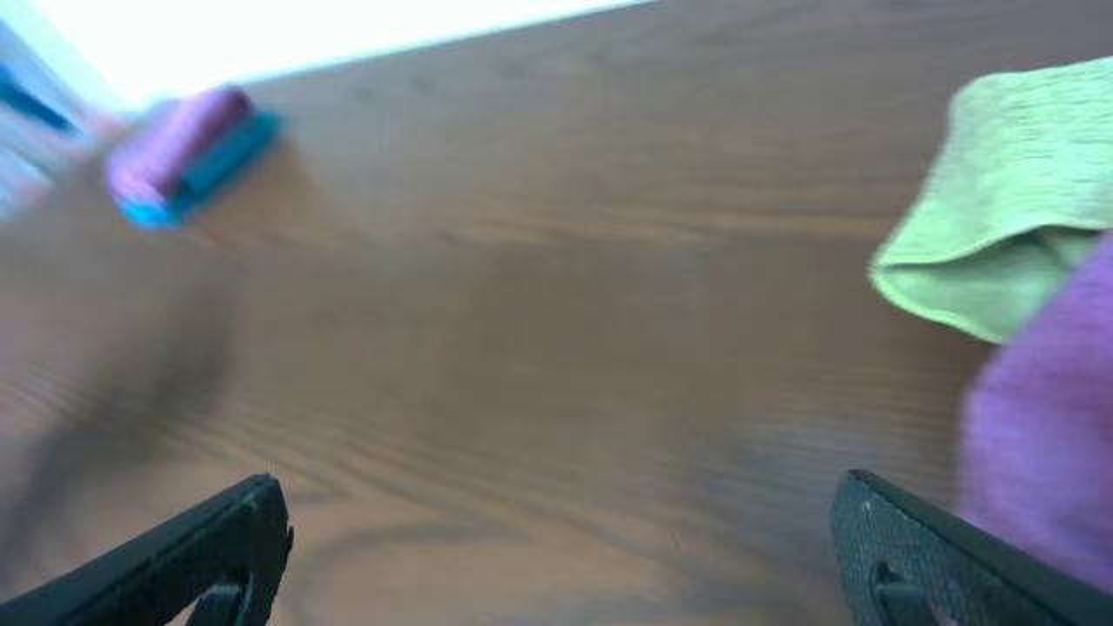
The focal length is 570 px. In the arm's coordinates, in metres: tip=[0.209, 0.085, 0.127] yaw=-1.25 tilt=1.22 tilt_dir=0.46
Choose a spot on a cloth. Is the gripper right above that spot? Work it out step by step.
Cloth: pixel (1046, 214)
Going straight down, the gripper lands: below the image
Error right in the image ~ 0.154 m
Error up in the image ~ 0.122 m
Image right, in the arm's axes = (cos(yaw), sin(yaw)) = (cos(-1.25), sin(-1.25)) = (0.315, -0.949)
Image up, in the arm's axes = (-sin(yaw), cos(yaw)) = (0.949, 0.315)
Move = error right * image right + error up * image up = 0.154 * (0.315, -0.949) + 0.122 * (0.949, 0.315) = (0.164, -0.108) m
Target = tip + move = (0.209, 0.085) + (0.164, -0.108) = (0.373, -0.023) m
Length of the move = sqrt(0.164**2 + (-0.108)**2) = 0.196 m
Lined up (within 0.02 m)? 0.196 >= 0.02, so no
